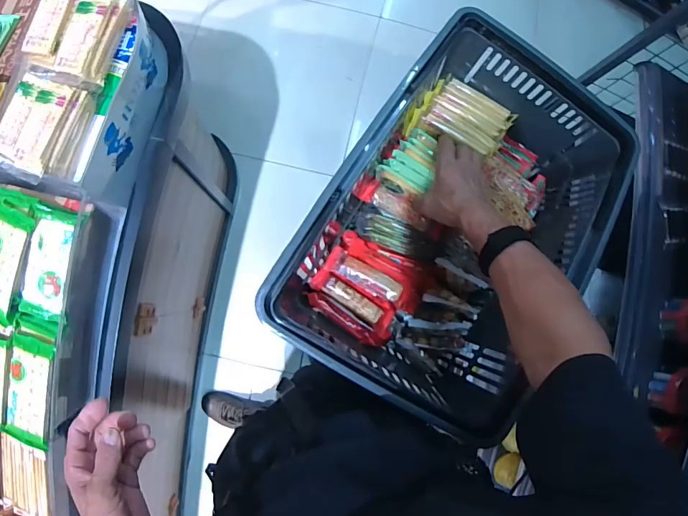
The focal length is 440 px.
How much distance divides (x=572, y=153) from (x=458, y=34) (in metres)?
0.28

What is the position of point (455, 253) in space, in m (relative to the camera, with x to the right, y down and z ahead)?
(0.166, -0.006, 0.646)

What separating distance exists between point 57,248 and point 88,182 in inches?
3.36

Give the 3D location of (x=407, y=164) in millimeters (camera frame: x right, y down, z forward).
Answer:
(87, -128, 596)

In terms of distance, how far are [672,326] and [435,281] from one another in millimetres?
386

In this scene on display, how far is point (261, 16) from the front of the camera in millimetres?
1330

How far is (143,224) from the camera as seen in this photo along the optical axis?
1.944 feet

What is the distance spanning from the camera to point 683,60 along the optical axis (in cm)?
58.2

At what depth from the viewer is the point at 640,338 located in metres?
0.56

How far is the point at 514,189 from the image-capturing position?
2.196 ft

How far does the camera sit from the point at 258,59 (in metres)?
1.31

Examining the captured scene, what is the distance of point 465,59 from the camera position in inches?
22.97

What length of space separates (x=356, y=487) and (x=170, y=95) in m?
0.56

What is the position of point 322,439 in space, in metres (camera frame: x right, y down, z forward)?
(-0.023, 0.169, 0.387)

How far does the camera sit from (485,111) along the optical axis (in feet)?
2.00

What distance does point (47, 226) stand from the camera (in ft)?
1.41

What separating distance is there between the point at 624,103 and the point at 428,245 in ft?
2.04
